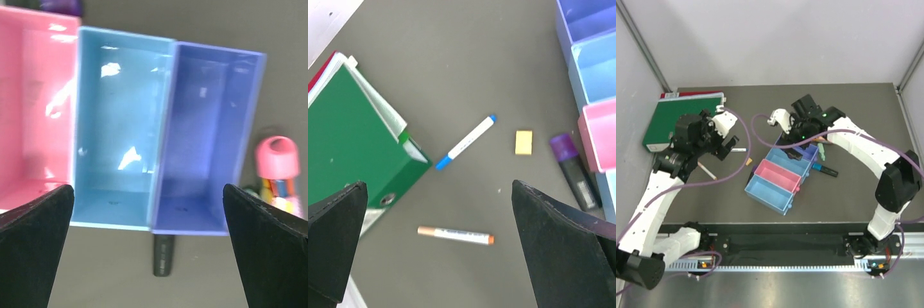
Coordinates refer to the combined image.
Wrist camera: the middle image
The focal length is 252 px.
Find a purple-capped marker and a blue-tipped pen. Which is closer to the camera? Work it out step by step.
Purple-capped marker: at (572, 171), depth ≈ 32.5 cm
Blue-tipped pen: at (465, 142), depth ≈ 40.0 cm
Comparison: 32.5 < 40.0
Answer: purple-capped marker
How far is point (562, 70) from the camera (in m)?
0.356
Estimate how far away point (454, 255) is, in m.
0.391
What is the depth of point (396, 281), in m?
0.427
